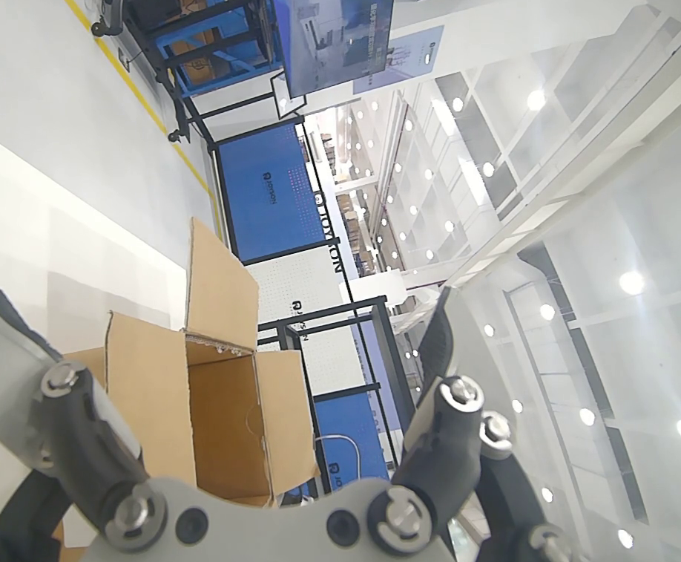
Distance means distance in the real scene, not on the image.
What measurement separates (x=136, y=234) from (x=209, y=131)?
7.609 feet

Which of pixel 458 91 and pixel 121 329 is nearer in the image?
pixel 121 329

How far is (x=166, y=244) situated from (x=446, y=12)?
10.208 feet

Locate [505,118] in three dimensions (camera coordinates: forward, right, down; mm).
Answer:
(4894, 2102, -2084)

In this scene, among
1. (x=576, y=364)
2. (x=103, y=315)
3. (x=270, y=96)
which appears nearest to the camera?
(x=103, y=315)

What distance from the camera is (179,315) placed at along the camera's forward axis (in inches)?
26.44

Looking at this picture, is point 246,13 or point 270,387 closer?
point 270,387

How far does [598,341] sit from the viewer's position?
5.017m

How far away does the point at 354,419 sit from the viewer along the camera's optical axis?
312.8cm

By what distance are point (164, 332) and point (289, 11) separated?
2633 mm

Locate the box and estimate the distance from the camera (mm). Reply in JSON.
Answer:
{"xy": [217, 412], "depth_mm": 570}

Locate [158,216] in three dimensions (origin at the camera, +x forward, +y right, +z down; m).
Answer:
(2.102, -1.155, -0.415)

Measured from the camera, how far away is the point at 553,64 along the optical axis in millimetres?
4524

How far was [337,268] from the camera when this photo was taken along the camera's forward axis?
140.31 inches

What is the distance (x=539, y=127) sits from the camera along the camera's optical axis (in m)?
4.792

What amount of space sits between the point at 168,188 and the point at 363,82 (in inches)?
91.40

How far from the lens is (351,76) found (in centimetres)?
291.4

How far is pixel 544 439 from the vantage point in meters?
5.505
